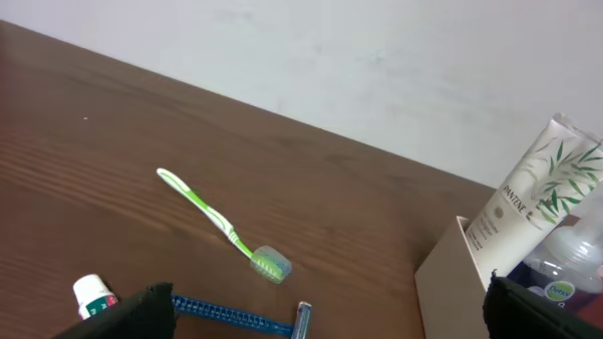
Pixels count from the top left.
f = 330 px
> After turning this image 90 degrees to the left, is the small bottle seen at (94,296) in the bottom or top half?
Bottom
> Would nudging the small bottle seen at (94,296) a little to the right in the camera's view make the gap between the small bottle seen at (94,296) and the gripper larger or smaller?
Smaller
